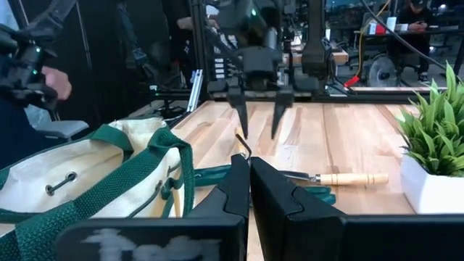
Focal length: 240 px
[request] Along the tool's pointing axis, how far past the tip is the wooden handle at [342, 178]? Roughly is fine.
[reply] 21 cm.
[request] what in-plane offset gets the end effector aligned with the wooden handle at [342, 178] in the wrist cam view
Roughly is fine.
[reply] Right by 16 cm / down by 14 cm.
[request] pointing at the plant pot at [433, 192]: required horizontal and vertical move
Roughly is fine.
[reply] Right by 22 cm / down by 10 cm.
